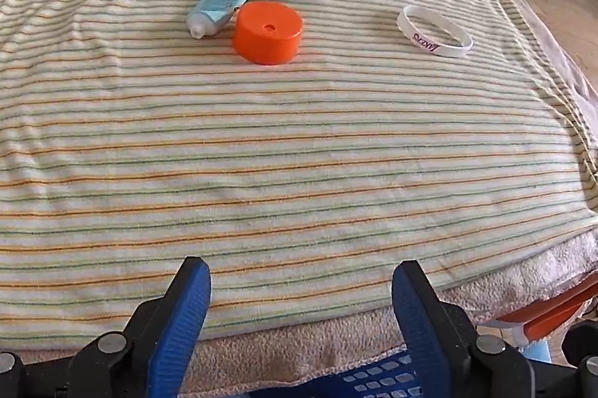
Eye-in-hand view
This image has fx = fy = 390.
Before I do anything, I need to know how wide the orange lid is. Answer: 4.3 cm.
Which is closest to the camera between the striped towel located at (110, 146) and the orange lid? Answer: The striped towel.
